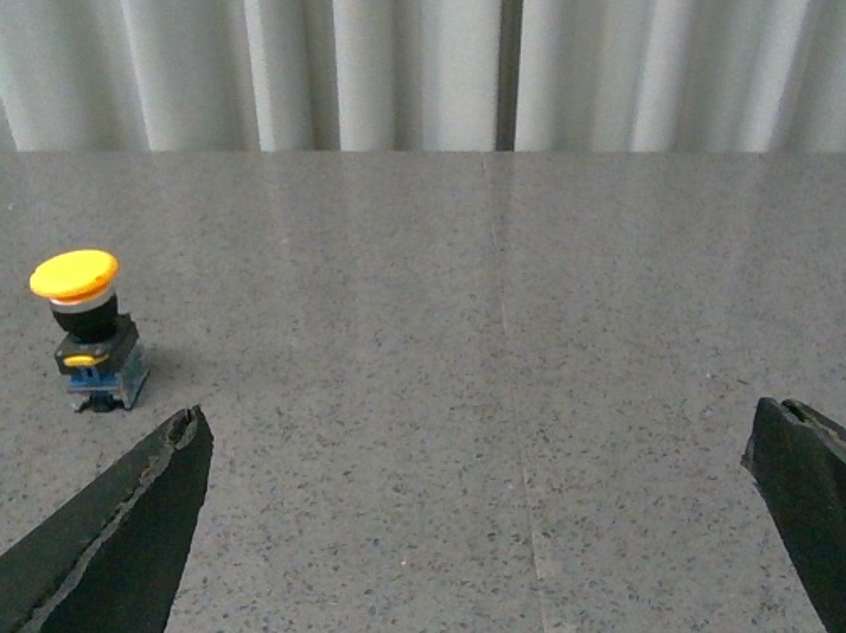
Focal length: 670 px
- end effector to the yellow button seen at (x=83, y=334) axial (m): 0.190
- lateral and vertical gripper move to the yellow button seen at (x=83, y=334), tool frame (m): 0.166 to the left; 0.118 down
